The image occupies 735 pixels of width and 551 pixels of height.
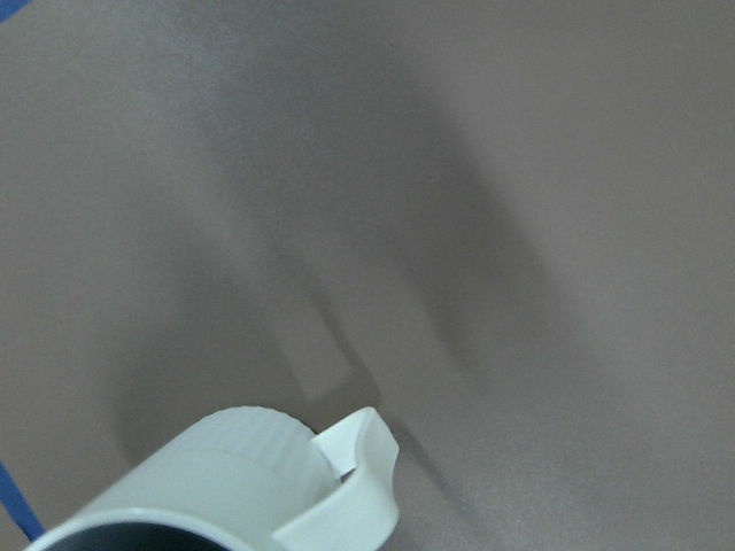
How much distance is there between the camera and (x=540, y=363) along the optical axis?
0.22 m

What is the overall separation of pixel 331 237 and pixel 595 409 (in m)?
0.13

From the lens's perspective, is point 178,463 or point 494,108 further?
point 494,108

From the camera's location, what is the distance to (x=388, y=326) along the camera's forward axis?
221 millimetres

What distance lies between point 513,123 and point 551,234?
0.05 metres

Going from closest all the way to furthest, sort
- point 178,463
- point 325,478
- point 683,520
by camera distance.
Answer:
1. point 178,463
2. point 325,478
3. point 683,520

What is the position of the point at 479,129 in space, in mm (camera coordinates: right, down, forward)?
(45, -59, 216)

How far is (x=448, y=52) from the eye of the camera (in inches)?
8.46

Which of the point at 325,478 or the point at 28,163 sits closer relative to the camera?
the point at 325,478

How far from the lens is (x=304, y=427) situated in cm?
22.1

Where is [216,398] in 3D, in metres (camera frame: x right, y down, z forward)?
(-0.065, 0.053, 0.226)

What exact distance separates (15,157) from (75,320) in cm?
7.4

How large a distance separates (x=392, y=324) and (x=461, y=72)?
4.18 inches

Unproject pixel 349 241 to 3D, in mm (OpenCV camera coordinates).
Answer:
(-8, -13, 220)

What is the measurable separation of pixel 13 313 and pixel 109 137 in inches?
3.45

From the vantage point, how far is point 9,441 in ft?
0.76

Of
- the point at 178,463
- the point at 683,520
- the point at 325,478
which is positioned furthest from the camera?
the point at 683,520

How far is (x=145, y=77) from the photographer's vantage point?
22.2 centimetres

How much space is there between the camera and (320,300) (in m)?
0.22

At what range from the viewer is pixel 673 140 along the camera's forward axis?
0.694 feet

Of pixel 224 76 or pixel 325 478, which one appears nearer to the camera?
pixel 325 478

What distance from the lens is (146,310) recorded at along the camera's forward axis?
0.743ft
